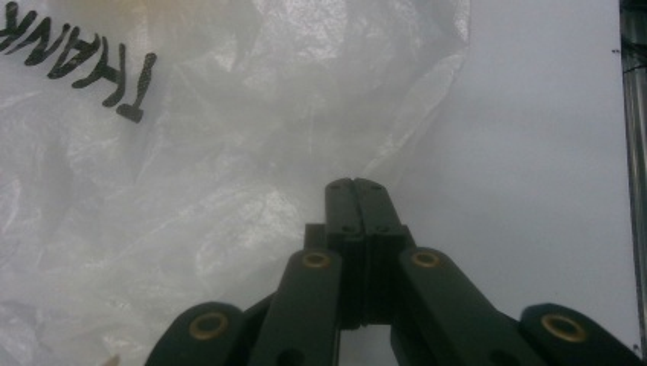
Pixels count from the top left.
**Pick the nearer of the point at [568, 41] and the point at [496, 319].**
point at [496, 319]

**Work out how far the point at [473, 66] is from the camera's viewpoint. In cm, please. Leave out the unit.**
16.6

**So how far away from us is the point at [386, 266] in this picture? In cm, please. Leave out the unit.**
8.0

**Can you tell if the point at [531, 234] is closer to the camera than the point at [348, 307]?**
nope

**What's the z-distance of the point at [463, 328] from the camera? In cm, please. Leave out the unit.**
5.2

**Calculate the distance from the point at [348, 307] to the point at [531, 234]. In cm, please. Leave out the unit.**
9.8

**Calculate the distance from the point at [463, 328] to the point at [386, 266]. In cm, please. Leave out the unit.**
2.9

